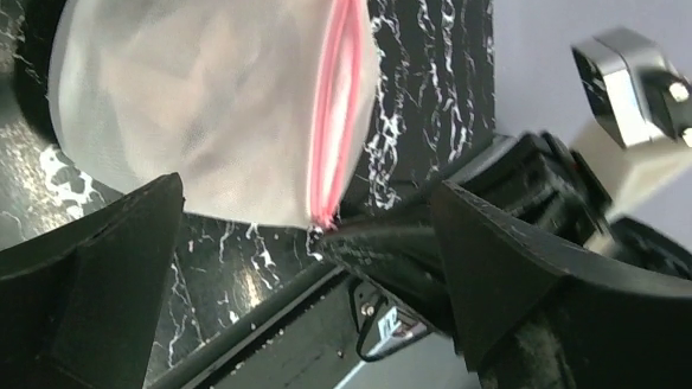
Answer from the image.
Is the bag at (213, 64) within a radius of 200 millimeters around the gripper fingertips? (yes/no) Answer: yes
